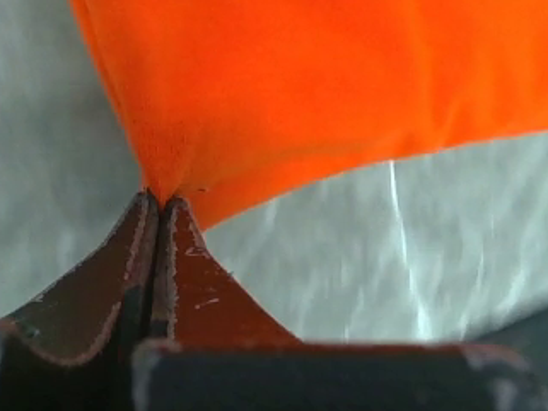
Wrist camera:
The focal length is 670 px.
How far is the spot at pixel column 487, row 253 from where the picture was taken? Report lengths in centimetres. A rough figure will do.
28 centimetres
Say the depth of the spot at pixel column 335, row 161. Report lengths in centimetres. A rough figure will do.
20 centimetres
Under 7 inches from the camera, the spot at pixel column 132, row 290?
yes
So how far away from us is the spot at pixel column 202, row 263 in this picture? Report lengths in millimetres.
103 millimetres
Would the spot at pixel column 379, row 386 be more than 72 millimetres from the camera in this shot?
no
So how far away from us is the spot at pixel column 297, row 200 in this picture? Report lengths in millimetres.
221 millimetres
